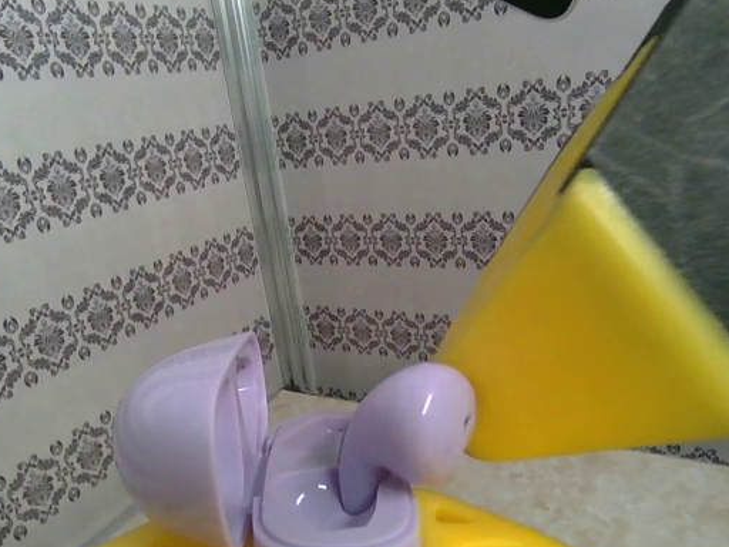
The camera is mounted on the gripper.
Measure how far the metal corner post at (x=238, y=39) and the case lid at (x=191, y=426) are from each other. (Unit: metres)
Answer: roughly 0.734 m
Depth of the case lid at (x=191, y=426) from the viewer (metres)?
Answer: roughly 0.059 m
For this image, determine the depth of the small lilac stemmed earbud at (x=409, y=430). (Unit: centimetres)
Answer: roughly 6.8 cm
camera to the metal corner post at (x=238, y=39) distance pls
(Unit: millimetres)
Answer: roughly 694 mm
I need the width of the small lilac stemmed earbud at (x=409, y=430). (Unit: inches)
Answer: roughly 0.5 in
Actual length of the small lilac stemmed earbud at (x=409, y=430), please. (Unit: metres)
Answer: roughly 0.019 m
